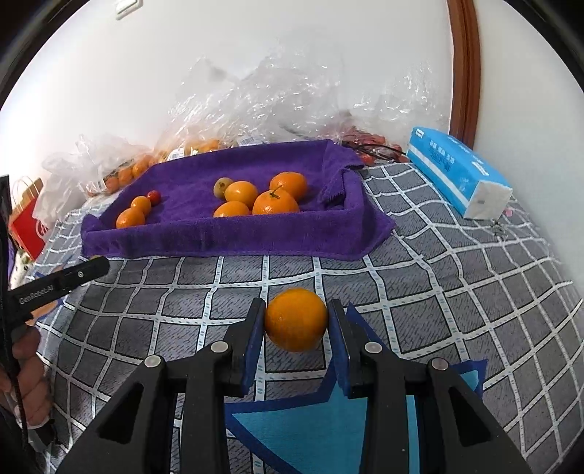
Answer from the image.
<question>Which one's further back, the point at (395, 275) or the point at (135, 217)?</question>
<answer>the point at (135, 217)</answer>
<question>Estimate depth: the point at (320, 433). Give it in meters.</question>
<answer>about 0.087 m</answer>
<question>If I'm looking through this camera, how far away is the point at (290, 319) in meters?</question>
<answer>about 0.102 m</answer>
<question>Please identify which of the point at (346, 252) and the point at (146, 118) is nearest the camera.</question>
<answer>the point at (346, 252)</answer>
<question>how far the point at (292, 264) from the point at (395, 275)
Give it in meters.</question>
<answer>about 0.081 m</answer>
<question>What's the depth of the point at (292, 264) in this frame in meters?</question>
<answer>about 0.181 m</answer>
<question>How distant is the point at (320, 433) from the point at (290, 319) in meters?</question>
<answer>about 0.066 m</answer>
